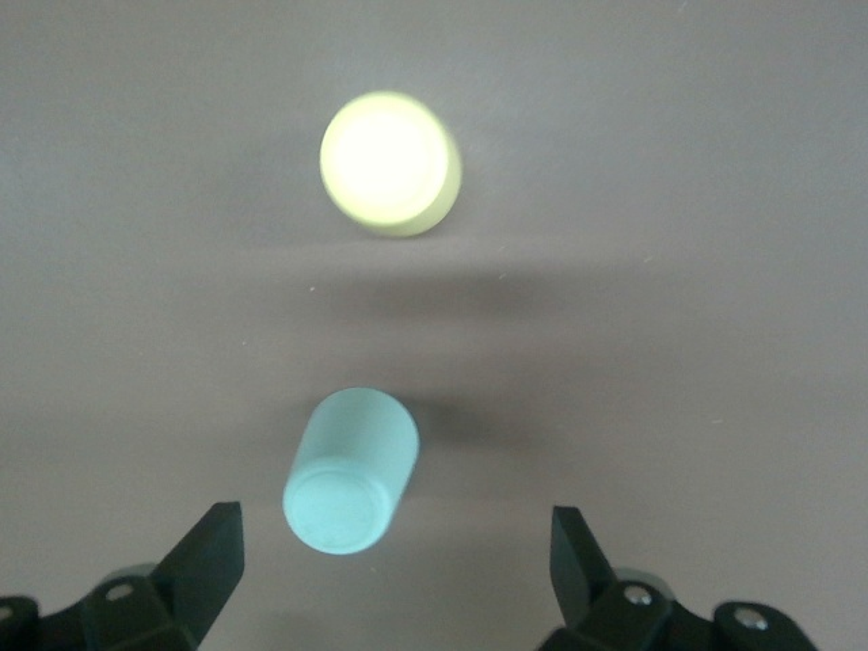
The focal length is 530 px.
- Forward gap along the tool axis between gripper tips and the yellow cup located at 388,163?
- Approximately 0.081 m
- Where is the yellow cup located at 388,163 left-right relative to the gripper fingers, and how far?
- Left by 0.010 m
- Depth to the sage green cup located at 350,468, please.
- Approximately 0.263 m
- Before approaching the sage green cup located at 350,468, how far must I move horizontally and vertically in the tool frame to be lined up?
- Left by 0.032 m, down by 0.022 m
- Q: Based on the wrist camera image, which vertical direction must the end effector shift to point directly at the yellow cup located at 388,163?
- Up
